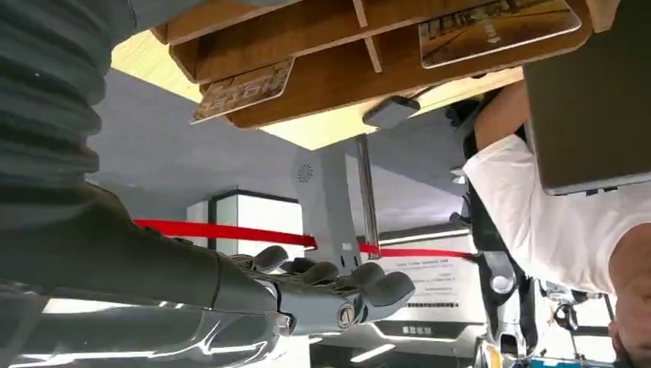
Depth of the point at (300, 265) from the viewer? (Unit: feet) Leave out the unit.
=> 5
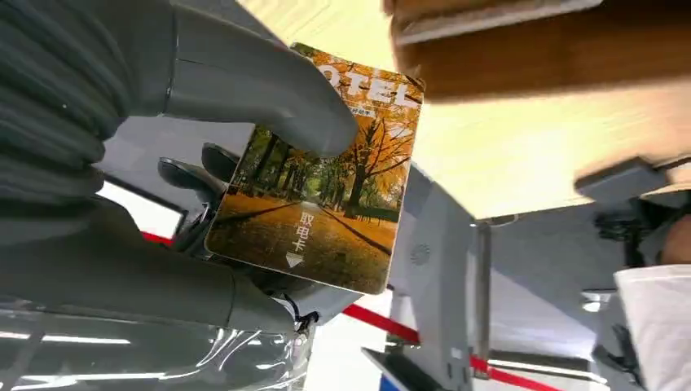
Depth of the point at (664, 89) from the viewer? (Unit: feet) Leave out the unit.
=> 1
